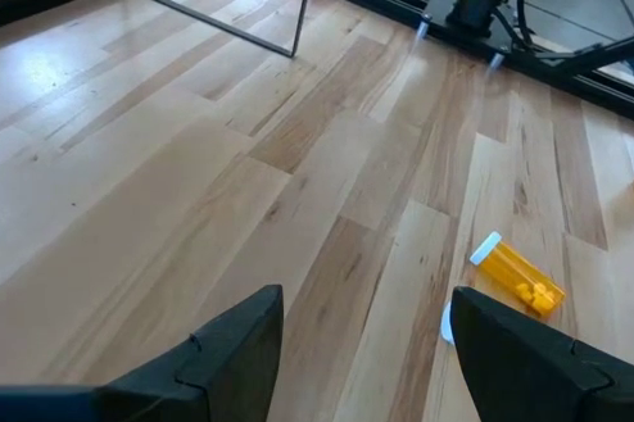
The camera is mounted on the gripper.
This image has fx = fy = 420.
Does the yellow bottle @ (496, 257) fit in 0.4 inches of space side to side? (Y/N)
N

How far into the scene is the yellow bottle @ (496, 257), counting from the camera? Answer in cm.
I'd say 28.2 centimeters.

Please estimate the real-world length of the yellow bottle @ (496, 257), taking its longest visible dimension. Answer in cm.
It's about 6.1 centimeters long.

